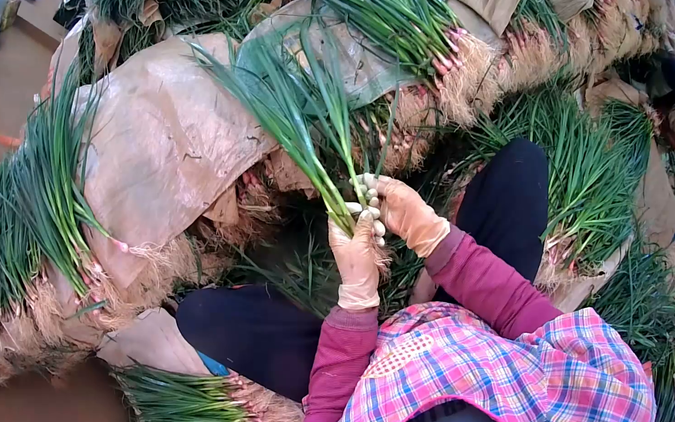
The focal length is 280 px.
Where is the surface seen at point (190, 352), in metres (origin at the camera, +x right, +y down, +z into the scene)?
(-0.387, 0.377, 0.600)

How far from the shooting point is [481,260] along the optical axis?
0.371m

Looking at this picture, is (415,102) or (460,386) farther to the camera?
(415,102)

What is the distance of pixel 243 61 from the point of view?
52.4 cm

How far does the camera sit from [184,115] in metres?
0.478

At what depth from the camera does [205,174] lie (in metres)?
0.487

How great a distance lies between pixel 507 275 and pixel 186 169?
59.9cm

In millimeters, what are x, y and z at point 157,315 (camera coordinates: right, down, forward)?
(-481, 282, 604)

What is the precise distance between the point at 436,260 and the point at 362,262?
114mm

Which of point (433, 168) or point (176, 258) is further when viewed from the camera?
point (433, 168)

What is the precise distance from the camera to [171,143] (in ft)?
1.631

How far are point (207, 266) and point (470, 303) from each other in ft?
1.771

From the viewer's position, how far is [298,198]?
59.0 centimetres

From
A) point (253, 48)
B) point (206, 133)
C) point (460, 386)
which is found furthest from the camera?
point (253, 48)

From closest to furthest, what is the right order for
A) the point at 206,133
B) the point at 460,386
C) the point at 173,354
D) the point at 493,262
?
the point at 460,386, the point at 493,262, the point at 206,133, the point at 173,354

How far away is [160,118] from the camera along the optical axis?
0.494 meters

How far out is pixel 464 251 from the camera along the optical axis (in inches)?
14.77

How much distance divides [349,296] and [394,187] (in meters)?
0.179

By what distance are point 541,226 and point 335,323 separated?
1.303 ft

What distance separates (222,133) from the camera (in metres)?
0.481

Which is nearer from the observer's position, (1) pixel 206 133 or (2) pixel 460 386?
(2) pixel 460 386

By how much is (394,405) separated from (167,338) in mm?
655

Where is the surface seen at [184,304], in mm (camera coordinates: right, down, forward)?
(-221, 137, 350)
